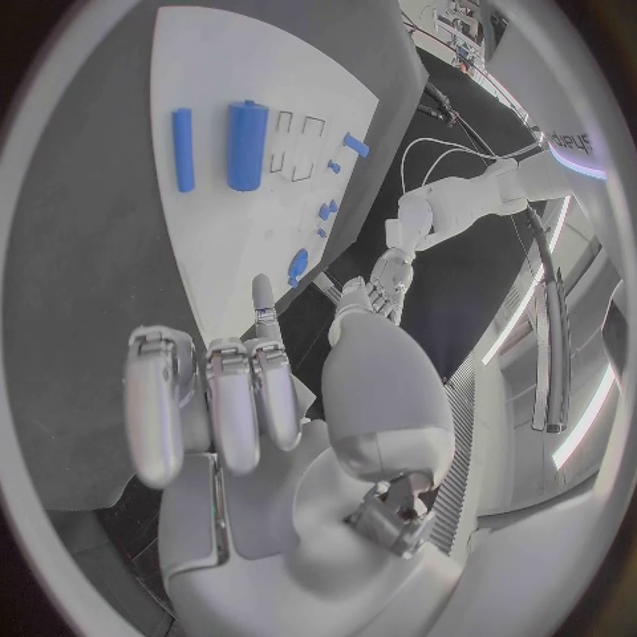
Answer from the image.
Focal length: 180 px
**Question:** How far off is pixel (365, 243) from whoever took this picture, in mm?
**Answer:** 985mm from the camera.

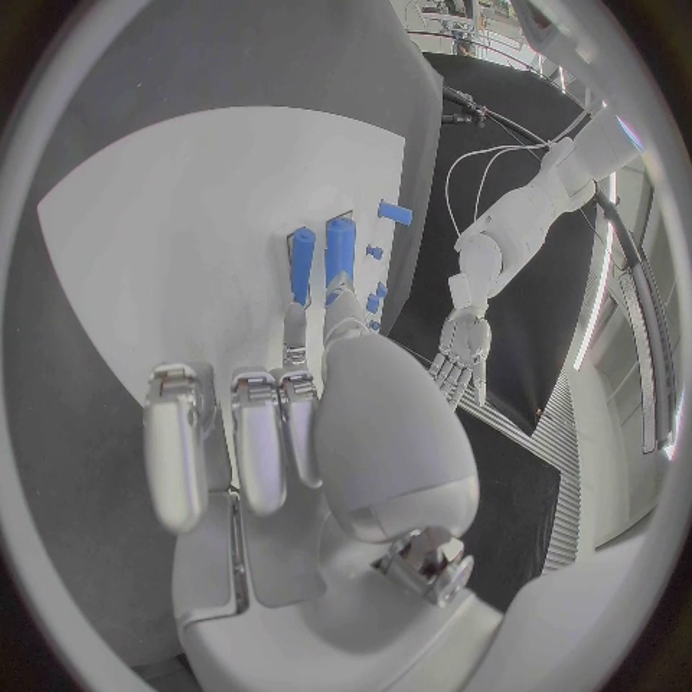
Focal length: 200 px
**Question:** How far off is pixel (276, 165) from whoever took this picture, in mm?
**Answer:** 98mm from the camera.

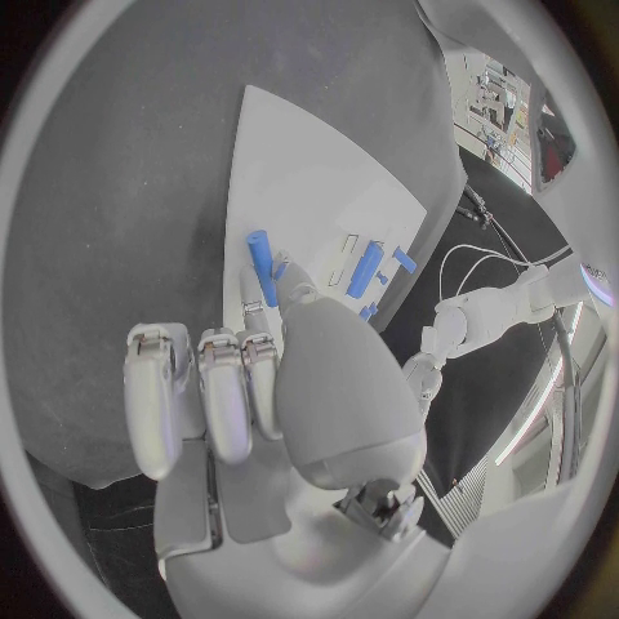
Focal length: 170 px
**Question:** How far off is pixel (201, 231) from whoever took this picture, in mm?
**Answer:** 96mm from the camera.

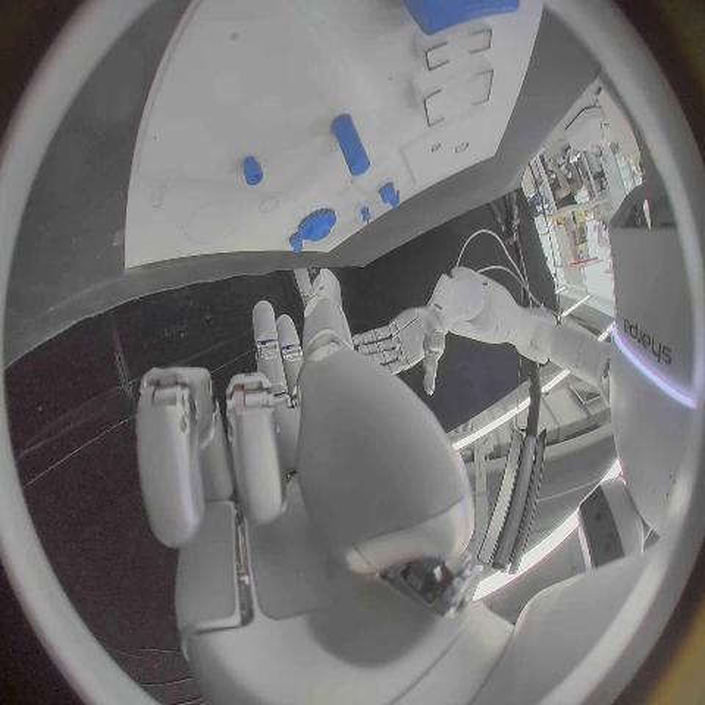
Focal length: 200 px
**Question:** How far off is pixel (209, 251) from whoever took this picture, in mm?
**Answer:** 207mm from the camera.

